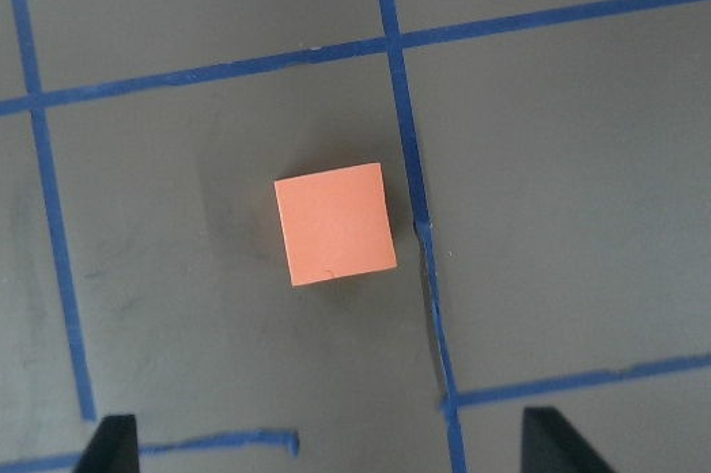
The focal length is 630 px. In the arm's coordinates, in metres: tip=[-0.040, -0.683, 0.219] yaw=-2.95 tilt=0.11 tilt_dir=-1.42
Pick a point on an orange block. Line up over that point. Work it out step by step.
Orange block: pixel (332, 211)
Spot straight below the gripper: (300, 294)
Error right in the image ≈ 0.018 m
Error up in the image ≈ 0.051 m
Image right, in the arm's axes = (cos(yaw), sin(yaw)) = (cos(-2.95), sin(-2.95)) = (-0.982, -0.190)
Image up, in the arm's axes = (-sin(yaw), cos(yaw)) = (0.190, -0.982)
Move = error right * image right + error up * image up = 0.018 * (-0.982, -0.190) + 0.051 * (0.190, -0.982) = (-0.008, -0.054) m
New position = tip + move = (-0.040, -0.683) + (-0.008, -0.054) = (-0.048, -0.737) m
Length of the move = sqrt((-0.008)^2 + (-0.054)^2) = 0.055 m
Lined up to begin with (within 0.02 m)? 0.055 >= 0.02, so no
